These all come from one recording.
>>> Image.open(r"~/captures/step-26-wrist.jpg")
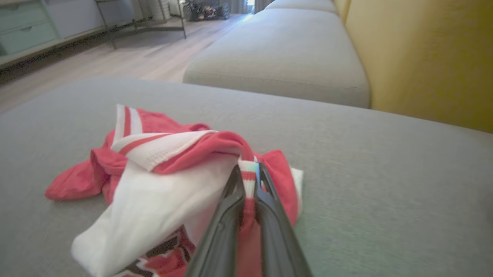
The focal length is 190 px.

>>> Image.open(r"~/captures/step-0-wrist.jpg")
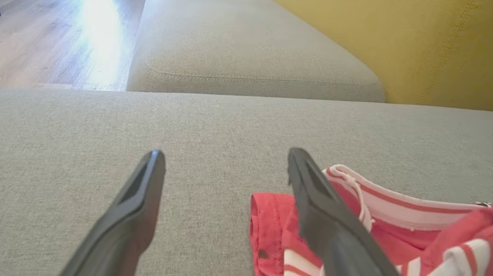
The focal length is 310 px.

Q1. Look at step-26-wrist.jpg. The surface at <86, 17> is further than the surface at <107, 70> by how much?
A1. Approximately 32.9 centimeters

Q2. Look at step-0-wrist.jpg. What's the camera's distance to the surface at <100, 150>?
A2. Approximately 28.7 centimeters

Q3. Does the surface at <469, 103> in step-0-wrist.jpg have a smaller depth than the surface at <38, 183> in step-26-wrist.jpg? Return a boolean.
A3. False

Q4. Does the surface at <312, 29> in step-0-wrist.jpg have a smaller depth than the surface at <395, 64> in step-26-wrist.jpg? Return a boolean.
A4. False

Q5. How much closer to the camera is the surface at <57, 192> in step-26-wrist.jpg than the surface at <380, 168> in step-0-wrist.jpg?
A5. 13.1 centimeters

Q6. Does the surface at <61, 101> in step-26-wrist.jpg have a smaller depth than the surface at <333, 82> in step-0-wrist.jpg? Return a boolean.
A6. True

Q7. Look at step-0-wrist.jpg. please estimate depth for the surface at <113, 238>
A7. Approximately 6.9 centimeters

